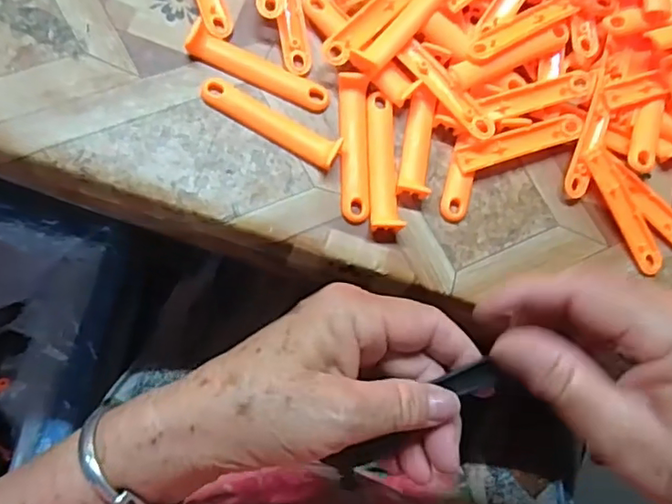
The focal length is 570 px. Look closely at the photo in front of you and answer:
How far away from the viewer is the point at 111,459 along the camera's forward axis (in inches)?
8.81

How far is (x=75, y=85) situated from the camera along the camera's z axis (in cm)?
28.1

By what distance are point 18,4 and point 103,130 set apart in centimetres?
7.7

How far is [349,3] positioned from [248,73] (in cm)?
6.8

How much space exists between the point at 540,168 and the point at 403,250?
0.10 meters

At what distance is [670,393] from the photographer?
8.15 inches

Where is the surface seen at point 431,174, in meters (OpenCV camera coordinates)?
(0.051, -0.041, 0.306)

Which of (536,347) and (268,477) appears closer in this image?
(536,347)

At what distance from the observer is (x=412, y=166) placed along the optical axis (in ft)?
0.99

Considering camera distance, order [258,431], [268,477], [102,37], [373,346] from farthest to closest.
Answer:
1. [268,477]
2. [102,37]
3. [373,346]
4. [258,431]

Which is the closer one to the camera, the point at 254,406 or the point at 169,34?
the point at 254,406

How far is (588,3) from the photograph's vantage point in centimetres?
32.3

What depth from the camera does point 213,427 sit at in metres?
0.22

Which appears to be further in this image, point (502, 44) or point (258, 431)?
point (502, 44)

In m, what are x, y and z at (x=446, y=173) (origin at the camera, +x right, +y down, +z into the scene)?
(0.059, -0.042, 0.306)

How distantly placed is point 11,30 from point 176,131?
0.09 m

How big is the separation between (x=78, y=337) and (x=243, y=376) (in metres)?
0.38

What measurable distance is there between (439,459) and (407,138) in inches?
6.39

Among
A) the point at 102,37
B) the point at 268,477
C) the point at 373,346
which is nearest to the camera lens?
the point at 373,346

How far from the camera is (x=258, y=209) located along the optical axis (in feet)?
0.94

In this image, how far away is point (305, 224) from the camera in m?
0.29

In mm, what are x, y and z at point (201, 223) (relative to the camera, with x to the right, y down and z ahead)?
(-67, -14, 285)

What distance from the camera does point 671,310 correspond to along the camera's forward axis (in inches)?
8.42
